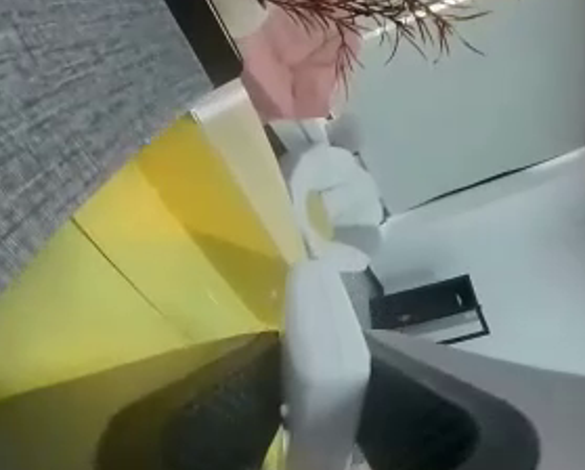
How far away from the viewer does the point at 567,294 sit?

about 259.2cm

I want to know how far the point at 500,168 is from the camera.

about 249.0cm

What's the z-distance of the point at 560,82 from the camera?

about 176.9cm

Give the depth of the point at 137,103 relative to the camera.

about 8.4cm

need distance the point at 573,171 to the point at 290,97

about 271.9cm

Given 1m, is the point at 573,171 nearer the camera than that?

no

